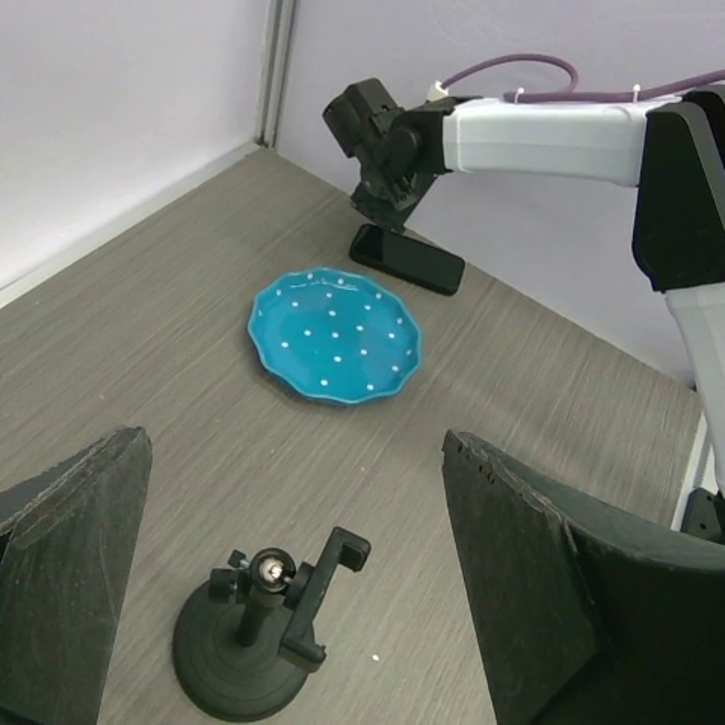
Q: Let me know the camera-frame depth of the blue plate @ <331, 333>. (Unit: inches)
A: approx. 26.9 in
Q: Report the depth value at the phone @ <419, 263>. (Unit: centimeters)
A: approx. 78.5 cm
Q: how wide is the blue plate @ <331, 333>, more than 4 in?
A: yes
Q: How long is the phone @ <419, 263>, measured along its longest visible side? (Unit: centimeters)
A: approx. 14.9 cm
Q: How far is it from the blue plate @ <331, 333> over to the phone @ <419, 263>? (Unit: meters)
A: approx. 0.185 m
